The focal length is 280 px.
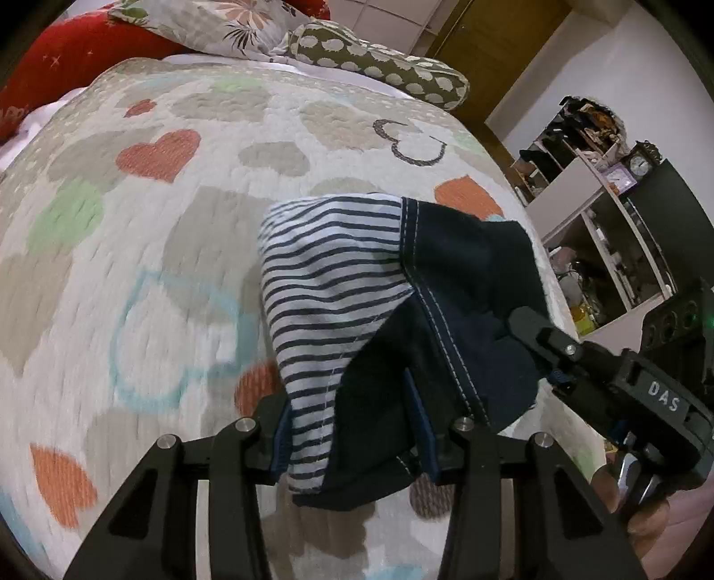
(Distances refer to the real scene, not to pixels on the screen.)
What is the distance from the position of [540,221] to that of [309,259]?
5.556ft

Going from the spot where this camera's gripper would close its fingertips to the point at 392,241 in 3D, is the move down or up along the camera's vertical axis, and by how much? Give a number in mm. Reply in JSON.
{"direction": "up", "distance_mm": 64}

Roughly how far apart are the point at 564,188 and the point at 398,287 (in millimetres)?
1657

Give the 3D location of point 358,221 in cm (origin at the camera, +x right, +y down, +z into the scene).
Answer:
(0.2, -3.8, 12.9)

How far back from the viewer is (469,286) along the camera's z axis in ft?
0.46

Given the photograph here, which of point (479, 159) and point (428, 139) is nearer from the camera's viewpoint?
point (428, 139)

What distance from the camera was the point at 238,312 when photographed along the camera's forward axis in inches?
6.06

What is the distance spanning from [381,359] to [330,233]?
6.1cm

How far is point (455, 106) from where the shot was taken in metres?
0.50

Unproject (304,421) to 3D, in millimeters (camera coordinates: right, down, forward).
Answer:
(-19, 45, 94)

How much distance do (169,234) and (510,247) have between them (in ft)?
0.75

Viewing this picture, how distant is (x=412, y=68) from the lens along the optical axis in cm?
42.6

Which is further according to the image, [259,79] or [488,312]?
[259,79]

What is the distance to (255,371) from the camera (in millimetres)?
142

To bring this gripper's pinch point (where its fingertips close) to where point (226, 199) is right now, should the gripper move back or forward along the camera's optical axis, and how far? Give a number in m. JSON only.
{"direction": "forward", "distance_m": 0.057}

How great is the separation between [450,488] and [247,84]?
0.49m

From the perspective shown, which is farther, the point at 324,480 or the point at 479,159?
the point at 479,159

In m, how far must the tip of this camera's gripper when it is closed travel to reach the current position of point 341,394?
0.03

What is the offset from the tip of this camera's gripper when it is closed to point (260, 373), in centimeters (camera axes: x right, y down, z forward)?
(-5.2, 0.6, 1.2)

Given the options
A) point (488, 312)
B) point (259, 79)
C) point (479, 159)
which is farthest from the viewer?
point (479, 159)

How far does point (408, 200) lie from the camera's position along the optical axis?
0.14m

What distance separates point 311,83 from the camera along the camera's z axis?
0.34 m

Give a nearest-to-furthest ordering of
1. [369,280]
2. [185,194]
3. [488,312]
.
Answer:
1. [369,280]
2. [488,312]
3. [185,194]

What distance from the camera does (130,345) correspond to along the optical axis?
0.390 feet

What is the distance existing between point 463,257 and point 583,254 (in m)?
1.69

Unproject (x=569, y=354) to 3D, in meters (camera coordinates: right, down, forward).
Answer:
(0.111, 0.028, 0.108)

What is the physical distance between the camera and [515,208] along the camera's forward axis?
34.6cm
